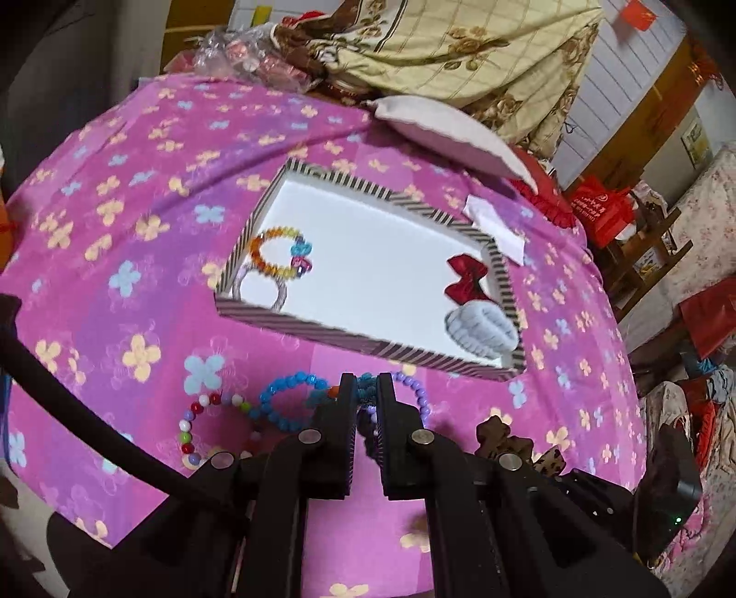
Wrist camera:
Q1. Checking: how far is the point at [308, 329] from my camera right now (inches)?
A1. 9.3 in

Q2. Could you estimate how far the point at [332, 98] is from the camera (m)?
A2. 0.703 m

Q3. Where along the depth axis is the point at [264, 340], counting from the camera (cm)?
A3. 24.1 cm

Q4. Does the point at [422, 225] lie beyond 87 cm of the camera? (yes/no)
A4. No

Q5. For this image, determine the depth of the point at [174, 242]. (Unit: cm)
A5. 24.9 cm

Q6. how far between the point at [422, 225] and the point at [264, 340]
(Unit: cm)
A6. 28.6 cm

